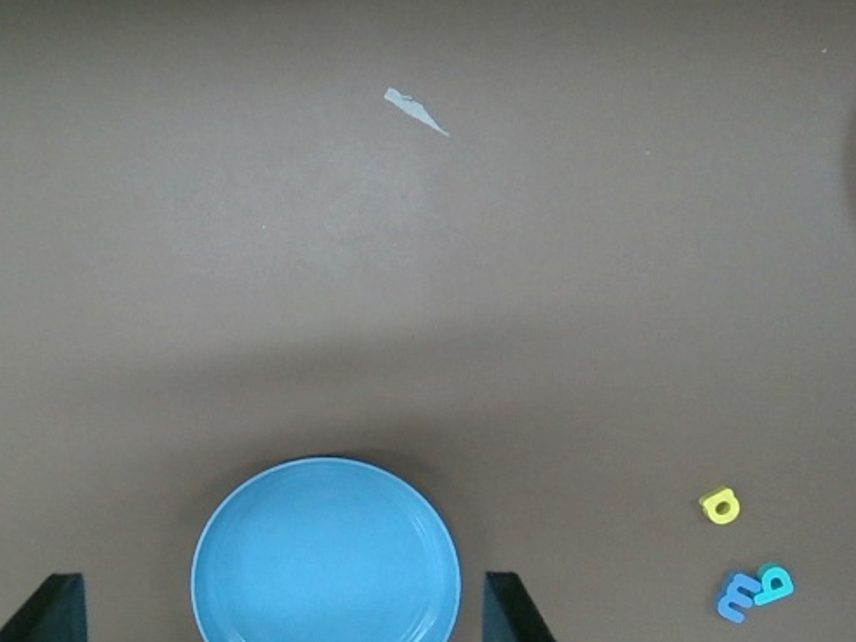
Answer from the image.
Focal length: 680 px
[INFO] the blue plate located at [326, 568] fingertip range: 372 mm
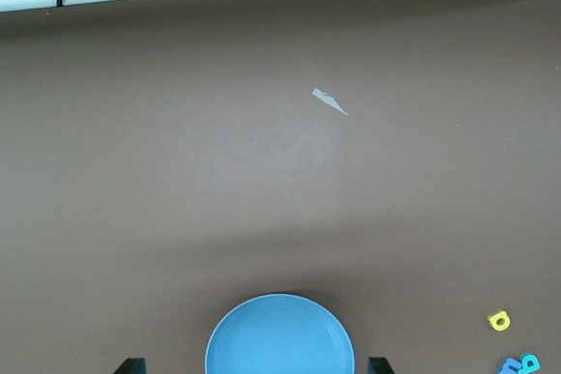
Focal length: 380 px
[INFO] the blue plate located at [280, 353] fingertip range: 370 mm
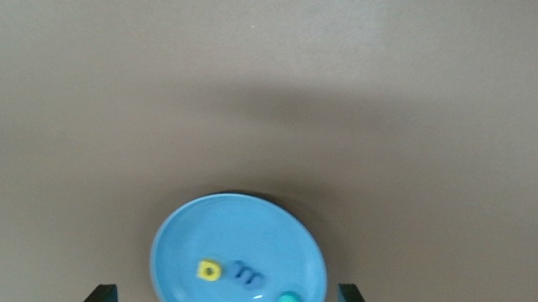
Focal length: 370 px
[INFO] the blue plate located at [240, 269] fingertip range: 282 mm
